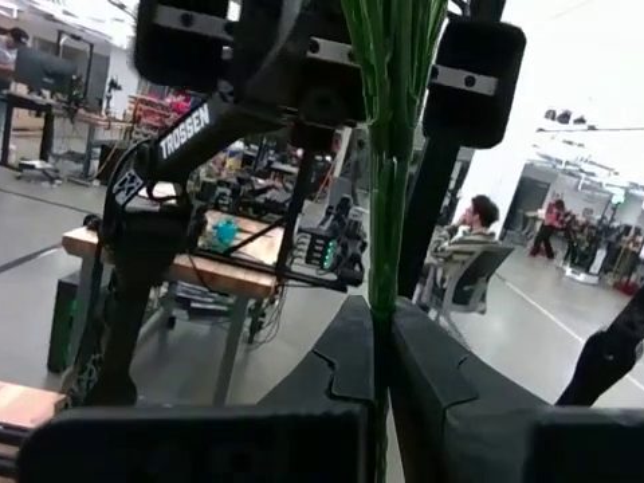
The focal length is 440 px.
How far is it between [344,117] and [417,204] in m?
0.289

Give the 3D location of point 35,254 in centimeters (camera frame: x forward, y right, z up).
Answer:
(337.5, -216.6, -9.7)

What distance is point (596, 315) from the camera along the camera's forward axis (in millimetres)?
4924

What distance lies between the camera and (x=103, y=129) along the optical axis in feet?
18.171

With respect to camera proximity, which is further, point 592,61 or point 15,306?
point 592,61

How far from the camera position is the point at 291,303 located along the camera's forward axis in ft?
11.845

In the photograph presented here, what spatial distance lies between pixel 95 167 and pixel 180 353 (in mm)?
4142

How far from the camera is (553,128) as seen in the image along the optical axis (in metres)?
4.629

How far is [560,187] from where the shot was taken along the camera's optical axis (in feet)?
16.268

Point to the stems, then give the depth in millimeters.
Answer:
[384, 201], 93 millimeters

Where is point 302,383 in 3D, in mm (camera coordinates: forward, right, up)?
(65, -3, -21)

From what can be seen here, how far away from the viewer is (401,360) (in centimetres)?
8.1

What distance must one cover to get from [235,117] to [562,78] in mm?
5113

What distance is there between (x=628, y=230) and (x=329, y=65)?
5.790 metres

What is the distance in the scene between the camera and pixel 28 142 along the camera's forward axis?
534.8 centimetres

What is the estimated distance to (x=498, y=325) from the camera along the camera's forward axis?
169.66 inches

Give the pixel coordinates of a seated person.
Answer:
(475, 230)

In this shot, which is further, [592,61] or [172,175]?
[592,61]

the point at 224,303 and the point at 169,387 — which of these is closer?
the point at 169,387
